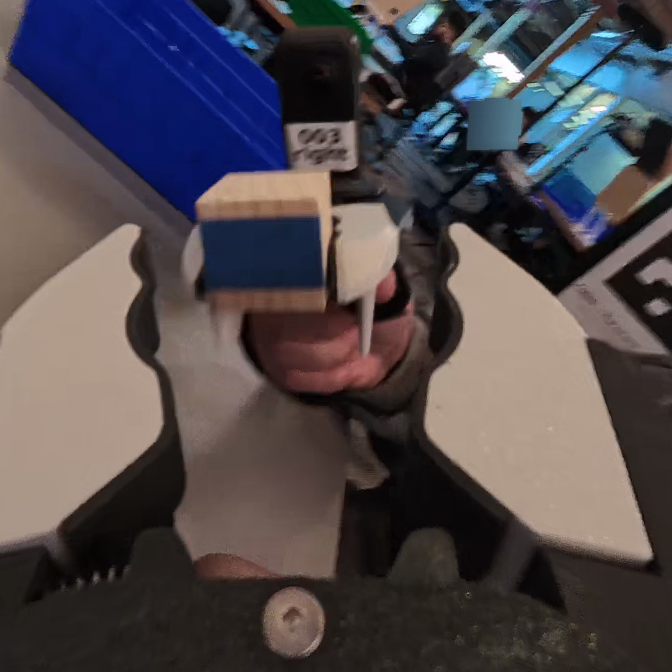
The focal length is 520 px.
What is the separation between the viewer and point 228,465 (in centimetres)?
33.7

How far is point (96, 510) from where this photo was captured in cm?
6.4

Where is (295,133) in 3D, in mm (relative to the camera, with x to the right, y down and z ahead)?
(-24, -116, 277)

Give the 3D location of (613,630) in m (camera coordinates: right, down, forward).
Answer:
(0.027, 0.029, 0.059)

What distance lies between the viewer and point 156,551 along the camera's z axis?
2.38 inches

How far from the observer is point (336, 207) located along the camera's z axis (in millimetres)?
239

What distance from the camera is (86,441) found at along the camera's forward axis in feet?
0.234

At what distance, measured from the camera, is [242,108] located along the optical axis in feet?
1.896

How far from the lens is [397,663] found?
0.170ft

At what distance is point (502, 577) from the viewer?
0.235 feet

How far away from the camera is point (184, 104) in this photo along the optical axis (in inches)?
15.47
